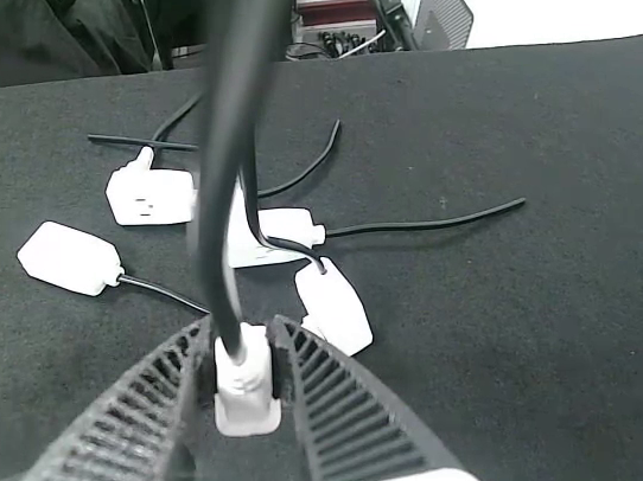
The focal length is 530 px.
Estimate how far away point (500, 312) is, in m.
0.276
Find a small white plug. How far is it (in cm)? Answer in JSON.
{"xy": [247, 393], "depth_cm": 12.3}
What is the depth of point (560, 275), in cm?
28.6
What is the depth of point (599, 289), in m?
0.281
